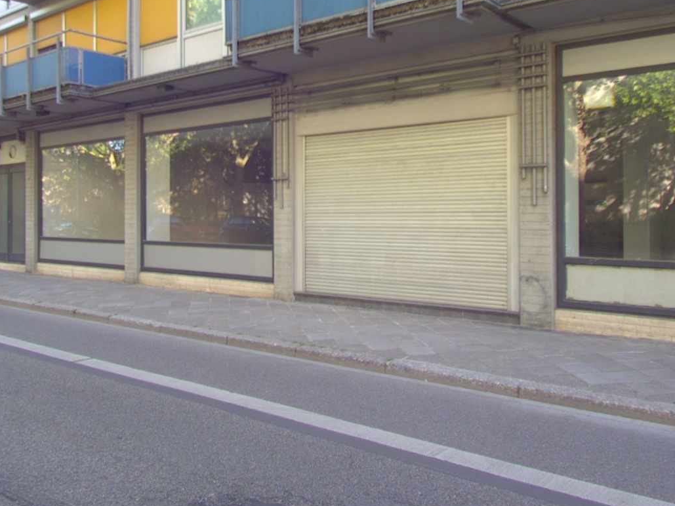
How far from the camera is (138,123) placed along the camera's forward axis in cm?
1259

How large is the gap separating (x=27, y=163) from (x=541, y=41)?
12174 mm

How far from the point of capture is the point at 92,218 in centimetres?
1627

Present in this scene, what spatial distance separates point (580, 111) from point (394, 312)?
139 inches

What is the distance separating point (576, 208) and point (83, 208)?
39.5ft

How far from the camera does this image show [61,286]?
13.0 metres

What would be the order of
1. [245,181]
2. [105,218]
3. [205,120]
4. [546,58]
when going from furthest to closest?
[245,181] → [105,218] → [205,120] → [546,58]

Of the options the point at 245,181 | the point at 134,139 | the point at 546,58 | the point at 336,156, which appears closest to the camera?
the point at 546,58

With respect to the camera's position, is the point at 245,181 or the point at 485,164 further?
the point at 245,181

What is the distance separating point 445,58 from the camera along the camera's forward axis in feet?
28.7

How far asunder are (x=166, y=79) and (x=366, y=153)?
3652mm

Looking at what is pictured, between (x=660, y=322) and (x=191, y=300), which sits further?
(x=191, y=300)

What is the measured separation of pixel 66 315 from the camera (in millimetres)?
10117

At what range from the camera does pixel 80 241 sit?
45.9 ft

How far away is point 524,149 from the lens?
8289mm

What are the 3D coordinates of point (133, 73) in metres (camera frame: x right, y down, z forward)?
(-4.08, -3.50, 12.55)

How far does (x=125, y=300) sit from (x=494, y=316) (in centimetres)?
600

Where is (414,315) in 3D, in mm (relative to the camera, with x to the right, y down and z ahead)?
(1032, 819, 9237)

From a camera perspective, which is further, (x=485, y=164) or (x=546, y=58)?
(x=485, y=164)

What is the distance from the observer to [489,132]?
8.63m

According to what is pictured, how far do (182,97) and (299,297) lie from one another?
4314 mm

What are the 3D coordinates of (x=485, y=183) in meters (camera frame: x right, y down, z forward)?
(1.88, -0.88, 8.68)

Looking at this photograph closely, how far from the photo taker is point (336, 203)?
10.0 metres
